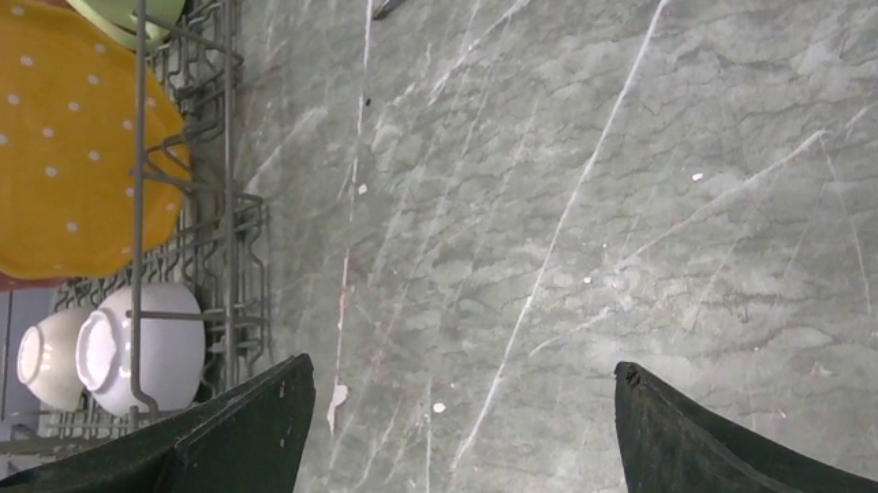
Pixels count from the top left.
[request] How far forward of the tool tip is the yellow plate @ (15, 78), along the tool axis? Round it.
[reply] The yellow plate @ (15, 78) is 28 cm ahead.
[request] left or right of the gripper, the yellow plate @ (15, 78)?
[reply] I'm going with left.
